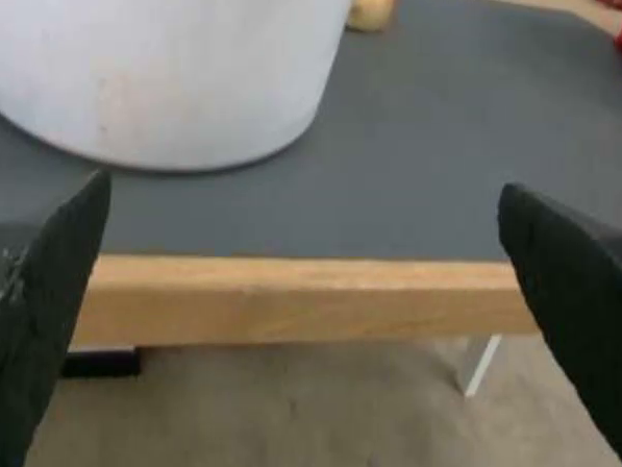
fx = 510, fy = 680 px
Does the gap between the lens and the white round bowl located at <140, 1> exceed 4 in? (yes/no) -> yes
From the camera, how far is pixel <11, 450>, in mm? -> Roughly 83 mm from the viewpoint.
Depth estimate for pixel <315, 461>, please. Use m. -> Looks like 1.09 m.
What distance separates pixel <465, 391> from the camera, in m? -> Approximately 1.32 m.
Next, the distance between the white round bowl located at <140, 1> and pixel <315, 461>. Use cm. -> Straight line: 100 cm.
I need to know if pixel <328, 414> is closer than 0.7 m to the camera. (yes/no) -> no
